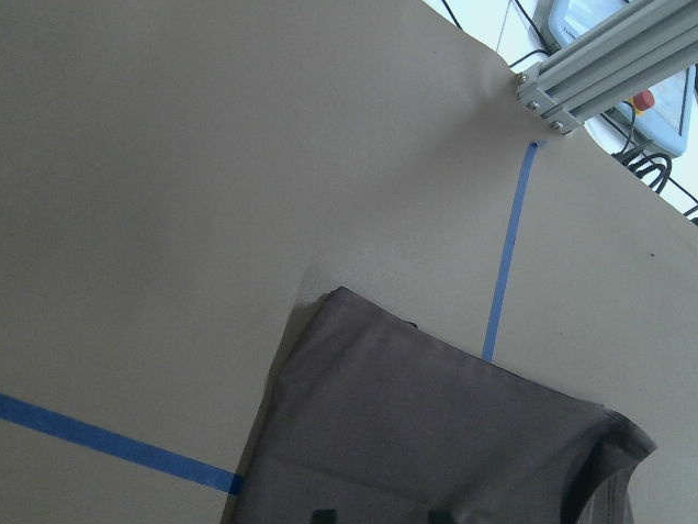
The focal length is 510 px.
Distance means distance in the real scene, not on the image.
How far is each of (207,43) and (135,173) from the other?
10.4 centimetres

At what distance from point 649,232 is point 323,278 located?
390mm

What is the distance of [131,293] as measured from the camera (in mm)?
273

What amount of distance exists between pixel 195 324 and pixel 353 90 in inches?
8.20

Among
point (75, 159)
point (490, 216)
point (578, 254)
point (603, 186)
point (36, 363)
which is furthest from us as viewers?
point (603, 186)

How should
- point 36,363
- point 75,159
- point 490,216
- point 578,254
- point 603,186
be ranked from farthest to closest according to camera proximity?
point 603,186
point 578,254
point 490,216
point 75,159
point 36,363

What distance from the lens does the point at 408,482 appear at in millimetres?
328

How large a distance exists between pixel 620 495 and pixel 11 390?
0.442 meters

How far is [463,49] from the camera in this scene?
452 millimetres

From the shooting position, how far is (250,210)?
0.318 meters

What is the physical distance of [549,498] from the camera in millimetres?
382

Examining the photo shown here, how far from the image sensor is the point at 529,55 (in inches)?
26.55

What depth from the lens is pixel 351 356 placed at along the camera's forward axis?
328mm

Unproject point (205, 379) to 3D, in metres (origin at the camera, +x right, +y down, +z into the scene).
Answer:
(-0.079, 0.065, 0.281)

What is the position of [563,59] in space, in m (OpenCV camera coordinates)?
(0.180, -0.170, 0.430)

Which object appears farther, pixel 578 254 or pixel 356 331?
pixel 578 254

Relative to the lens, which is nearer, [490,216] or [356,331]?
[356,331]

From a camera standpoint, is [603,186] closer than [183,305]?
No

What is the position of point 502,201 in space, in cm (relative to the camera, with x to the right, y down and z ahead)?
(12.9, -5.1, 43.2)

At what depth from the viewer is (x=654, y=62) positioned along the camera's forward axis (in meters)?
0.388

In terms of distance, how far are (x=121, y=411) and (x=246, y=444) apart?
6.9 centimetres

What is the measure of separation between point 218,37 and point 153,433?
0.809 ft

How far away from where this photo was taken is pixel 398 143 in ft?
1.283
